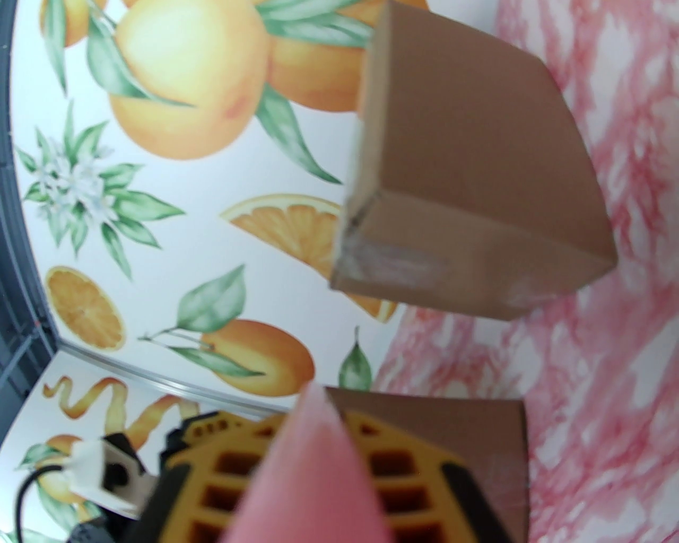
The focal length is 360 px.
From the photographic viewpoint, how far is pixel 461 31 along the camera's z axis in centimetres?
22.8

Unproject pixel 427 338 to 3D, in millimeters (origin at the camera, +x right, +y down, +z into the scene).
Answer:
(157, 119, 481)

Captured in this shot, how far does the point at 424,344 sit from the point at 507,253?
349 mm

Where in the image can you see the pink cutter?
(312, 476)

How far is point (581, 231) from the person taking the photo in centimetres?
15.6

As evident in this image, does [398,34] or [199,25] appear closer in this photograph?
[398,34]

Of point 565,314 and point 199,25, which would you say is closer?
point 565,314

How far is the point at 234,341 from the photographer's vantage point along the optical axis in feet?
2.515

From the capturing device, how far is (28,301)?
1.923m

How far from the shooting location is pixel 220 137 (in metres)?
0.521

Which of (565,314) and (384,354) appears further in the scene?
(384,354)

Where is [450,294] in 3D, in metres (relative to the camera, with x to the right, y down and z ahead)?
(0.089, 0.027, 0.226)

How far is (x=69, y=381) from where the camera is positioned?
0.790 meters

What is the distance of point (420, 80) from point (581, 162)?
0.420 feet

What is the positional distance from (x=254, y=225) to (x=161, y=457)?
43.2 centimetres

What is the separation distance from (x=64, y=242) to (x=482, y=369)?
0.860 metres

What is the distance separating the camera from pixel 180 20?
41.6 cm

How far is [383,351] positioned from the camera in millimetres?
733
